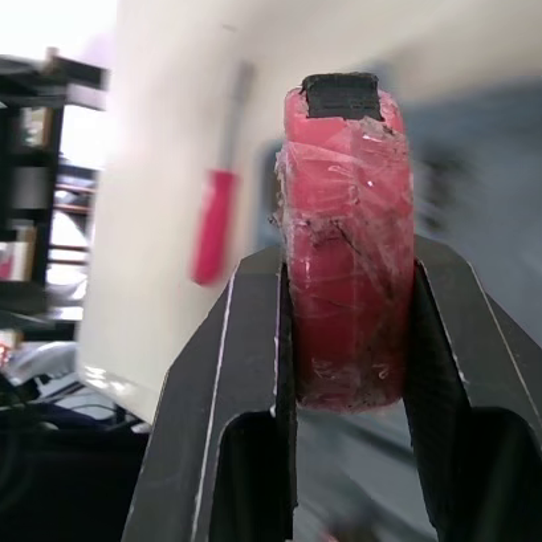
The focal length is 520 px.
The tape measure measures 0.018 meters across.
Along its longest axis, the tape measure measures 0.054 meters.
